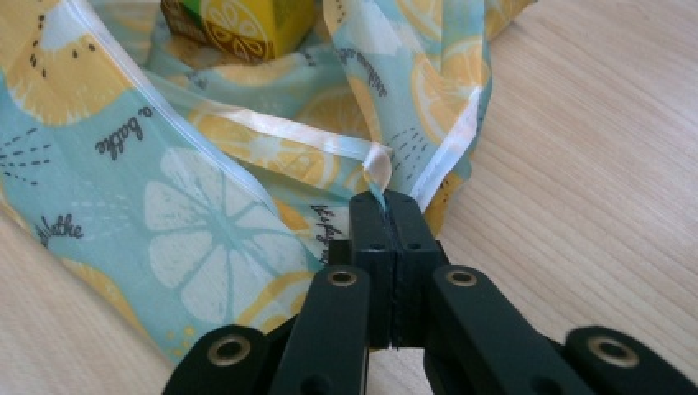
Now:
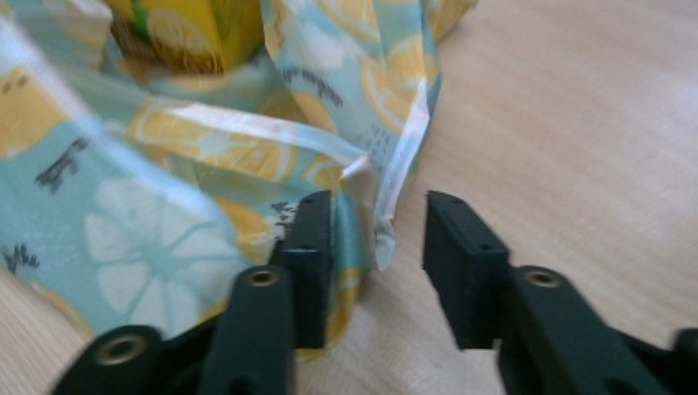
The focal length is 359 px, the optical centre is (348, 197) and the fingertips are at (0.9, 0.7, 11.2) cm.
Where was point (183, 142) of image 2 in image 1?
[235, 144]
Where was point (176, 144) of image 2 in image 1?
[229, 145]
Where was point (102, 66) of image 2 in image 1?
[150, 55]
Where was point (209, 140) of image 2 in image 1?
[260, 144]
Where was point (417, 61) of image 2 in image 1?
[473, 67]
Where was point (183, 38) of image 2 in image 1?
[237, 21]
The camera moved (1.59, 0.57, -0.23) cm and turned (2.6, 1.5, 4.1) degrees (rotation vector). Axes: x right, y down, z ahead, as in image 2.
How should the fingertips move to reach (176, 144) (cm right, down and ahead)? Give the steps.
Match in image 1: (229, 145)
Lens distortion: small
With the camera's turn undone = (229, 145) rotated by (-2.6, -1.5, -4.1) degrees = (216, 170)
Disparity in x = 216 - 176 = 40 px
Pixels from centre = 216 - 348 = -132 px
Depth = (focal length · move right - pixels from centre · move ahead) / disparity = (359 · 1.59 - (-132) · (-0.23)) / 40 = (570.81 - 30.36) / 40 = 540.45 / 40 = 13.5 cm
Right of the camera = (x - centre x) · depth / focal length = (176 - 348) · 13.5 / 359 = -6.5 cm
Down from the camera = (y - centre y) · depth / focal length = (144 - 197) · 13.5 / 359 = -2.0 cm
Offset = (right, down, depth) - fingertips = (-6.5, -2.0, 13.5) - (0.9, 0.7, 11.2) = (-7.4, -2.7, 2.3) cm
Would the fingertips close on that exact spot? no
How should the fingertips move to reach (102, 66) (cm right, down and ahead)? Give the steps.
Match in image 1: (150, 55)
Lens distortion: small
With the camera's turn undone = (150, 55) rotated by (-2.6, -1.5, -4.1) degrees = (132, 86)
Disparity in x = 132 - 102 = 30 px
Pixels from centre = 132 - 348 = -216 px
Depth = (focal length · move right - pixels from centre · move ahead) / disparity = (359 · 1.59 - (-216) · (-0.23)) / 30 = (570.81 - 49.68) / 30 = 521.13 / 30 = 17.4 cm
Right of the camera = (x - centre x) · depth / focal length = (102 - 348) · 17.4 / 359 = -11.9 cm
Down from the camera = (y - centre y) · depth / focal length = (66 - 197) · 17.4 / 359 = -6.3 cm
Offset = (right, down, depth) - fingertips = (-11.9, -6.3, 17.4) - (0.9, 0.7, 11.2) = (-12.8, -7.0, 6.2) cm
Would the fingertips close on that exact spot? no
